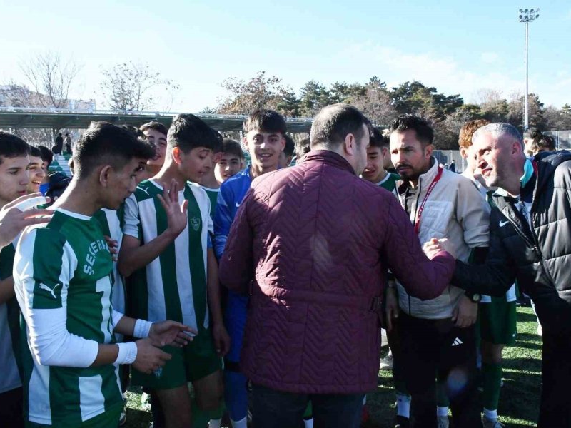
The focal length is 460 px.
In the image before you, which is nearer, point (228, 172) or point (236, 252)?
point (236, 252)

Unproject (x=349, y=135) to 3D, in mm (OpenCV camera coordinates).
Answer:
(313, -386, 2246)

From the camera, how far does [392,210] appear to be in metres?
2.11

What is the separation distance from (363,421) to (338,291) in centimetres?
245

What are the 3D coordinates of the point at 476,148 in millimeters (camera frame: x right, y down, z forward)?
(1249, -427, 2980)

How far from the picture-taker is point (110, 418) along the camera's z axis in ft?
7.09

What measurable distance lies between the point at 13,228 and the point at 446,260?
80.0 inches

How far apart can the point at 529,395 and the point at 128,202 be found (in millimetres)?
4144

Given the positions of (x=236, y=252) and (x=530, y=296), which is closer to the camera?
(x=236, y=252)

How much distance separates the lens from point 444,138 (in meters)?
44.0

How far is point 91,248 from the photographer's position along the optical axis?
2095 mm

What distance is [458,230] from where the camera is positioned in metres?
3.11

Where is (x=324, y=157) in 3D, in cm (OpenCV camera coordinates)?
(19, -27, 220)

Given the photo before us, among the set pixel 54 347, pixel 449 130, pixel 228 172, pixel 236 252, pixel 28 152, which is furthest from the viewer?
pixel 449 130

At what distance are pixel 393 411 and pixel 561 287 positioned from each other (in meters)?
2.22

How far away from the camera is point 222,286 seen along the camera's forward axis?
3.25 m

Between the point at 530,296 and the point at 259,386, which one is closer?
the point at 259,386

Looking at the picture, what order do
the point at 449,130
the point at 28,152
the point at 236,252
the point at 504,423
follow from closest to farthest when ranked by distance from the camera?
the point at 236,252, the point at 28,152, the point at 504,423, the point at 449,130

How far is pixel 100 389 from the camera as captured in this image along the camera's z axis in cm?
211

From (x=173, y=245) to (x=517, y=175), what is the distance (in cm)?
222

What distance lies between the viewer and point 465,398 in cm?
308

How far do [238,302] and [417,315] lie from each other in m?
1.24

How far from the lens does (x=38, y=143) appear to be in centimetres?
3133
